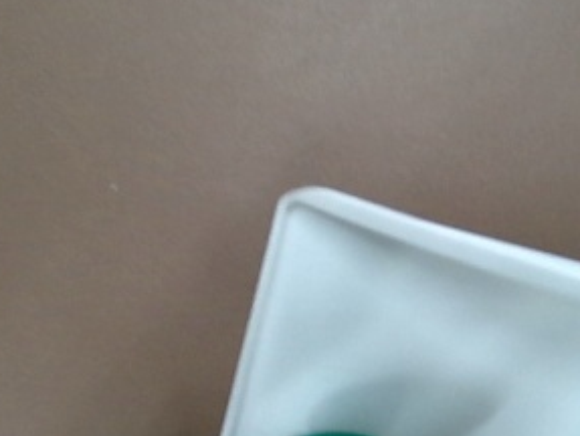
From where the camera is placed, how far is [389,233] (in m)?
0.177

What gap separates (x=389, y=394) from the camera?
18.5 centimetres

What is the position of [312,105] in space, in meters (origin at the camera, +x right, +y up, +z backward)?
(0.007, 0.036, -0.261)

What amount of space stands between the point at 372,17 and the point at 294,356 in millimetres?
122

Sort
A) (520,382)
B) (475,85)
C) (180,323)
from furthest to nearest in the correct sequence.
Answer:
(180,323), (475,85), (520,382)

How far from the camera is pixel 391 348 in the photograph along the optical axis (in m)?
0.183

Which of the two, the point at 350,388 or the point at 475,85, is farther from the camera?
the point at 475,85

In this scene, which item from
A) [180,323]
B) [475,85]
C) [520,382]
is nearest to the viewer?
[520,382]

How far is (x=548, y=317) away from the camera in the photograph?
0.582 feet

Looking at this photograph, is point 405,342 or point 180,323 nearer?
point 405,342

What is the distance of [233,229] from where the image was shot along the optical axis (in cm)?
26.9

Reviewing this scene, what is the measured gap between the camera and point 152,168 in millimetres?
269

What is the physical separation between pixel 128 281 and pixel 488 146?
0.131 meters

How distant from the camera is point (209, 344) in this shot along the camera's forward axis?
27.5 cm

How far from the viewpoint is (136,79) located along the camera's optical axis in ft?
0.871

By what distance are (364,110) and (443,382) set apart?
0.107 metres

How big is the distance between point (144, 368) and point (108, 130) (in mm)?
85

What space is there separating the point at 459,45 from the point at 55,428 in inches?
7.74

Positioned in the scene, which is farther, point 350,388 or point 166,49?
point 166,49

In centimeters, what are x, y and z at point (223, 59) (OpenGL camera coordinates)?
(-2.2, 5.2, -26.2)

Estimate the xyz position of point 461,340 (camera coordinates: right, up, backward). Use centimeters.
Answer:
(4.0, -2.9, -18.1)

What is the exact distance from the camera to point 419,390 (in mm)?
185
